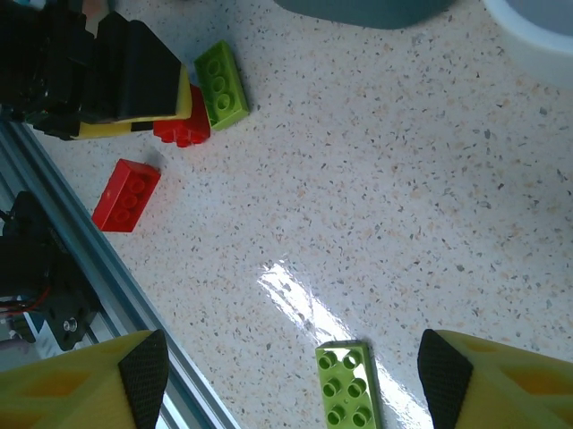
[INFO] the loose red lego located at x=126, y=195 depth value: 30 centimeters
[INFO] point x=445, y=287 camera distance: 19 centimeters
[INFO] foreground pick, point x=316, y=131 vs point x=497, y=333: point x=497, y=333
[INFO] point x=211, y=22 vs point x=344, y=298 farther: point x=211, y=22
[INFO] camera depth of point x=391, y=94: 22 centimeters
